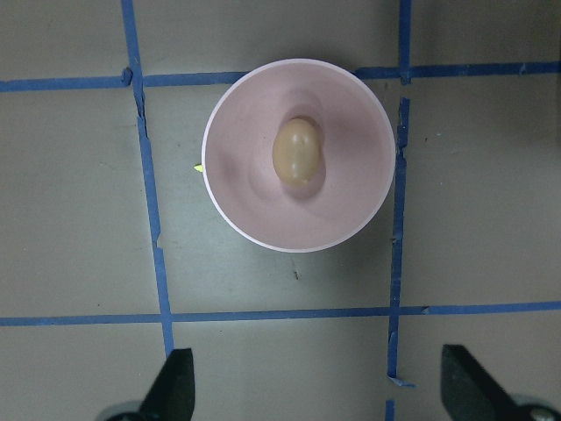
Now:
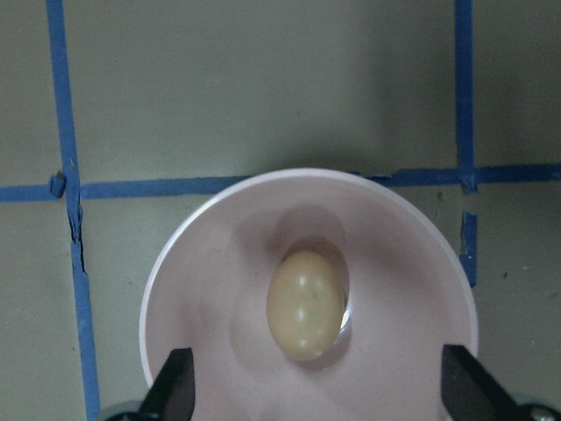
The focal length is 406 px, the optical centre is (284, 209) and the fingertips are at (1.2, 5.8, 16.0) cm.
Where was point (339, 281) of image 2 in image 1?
[319, 138]
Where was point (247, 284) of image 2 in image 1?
[259, 144]
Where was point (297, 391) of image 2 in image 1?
[291, 210]
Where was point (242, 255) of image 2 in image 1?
[256, 124]
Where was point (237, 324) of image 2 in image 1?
[253, 169]
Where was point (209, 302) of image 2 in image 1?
[235, 154]
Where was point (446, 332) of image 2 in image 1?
[381, 172]
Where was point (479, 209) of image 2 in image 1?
[411, 95]
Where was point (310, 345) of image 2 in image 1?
[300, 176]
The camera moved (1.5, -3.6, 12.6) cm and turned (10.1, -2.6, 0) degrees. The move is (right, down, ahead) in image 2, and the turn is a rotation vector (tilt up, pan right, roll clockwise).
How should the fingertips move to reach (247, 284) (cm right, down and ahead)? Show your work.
Match in image 1: (259, 144)
Lens distortion: small
Without the rotation = (259, 144) rotated by (-10.1, 2.6, 0) degrees = (278, 216)
Parallax in y = 216 - 284 = -68 px
Pixels from centre = 216 - 209 = 7 px
Depth = (focal length * move down - pixels from centre * move ahead) / parallax = (406 * (-3.6) - 7 * 12.6) / (-68) = (-1461.6 - 88.2) / (-68) = -1549.8 / (-68) = 22.8 cm
Right of the camera = (x - centre x) * depth / focal length = (247 - 284) * 22.8 / 406 = -2.1 cm
Down from the camera = (y - centre y) * depth / focal length = (284 - 209) * 22.8 / 406 = 4.2 cm
From the fingertips = (right, down, depth) - fingertips = (-2.1, 4.2, 22.8) - (1.2, 5.8, 16.0) = (-3.3, -1.6, 6.8) cm
Between the fingers? no
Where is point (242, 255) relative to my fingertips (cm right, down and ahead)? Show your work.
Match in image 1: (256, 124)
Lens distortion: small
Without the rotation = (256, 124) rotated by (-10.1, 2.6, 0) degrees = (275, 197)
Parallax in y = 197 - 255 = -58 px
Pixels from centre = 197 - 209 = -12 px
Depth = (focal length * move down - pixels from centre * move ahead) / parallax = (406 * (-3.6) - (-12) * 12.6) / (-58) = (-1461.6 - (-151.2)) / (-58) = -1310.4 / (-58) = 22.6 cm
Right of the camera = (x - centre x) * depth / focal length = (242 - 284) * 22.6 / 406 = -2.3 cm
Down from the camera = (y - centre y) * depth / focal length = (255 - 209) * 22.6 / 406 = 2.6 cm
From the fingertips = (right, down, depth) - fingertips = (-2.3, 2.6, 22.6) - (1.2, 5.8, 16.0) = (-3.5, -3.2, 6.6) cm
Between the fingers? no
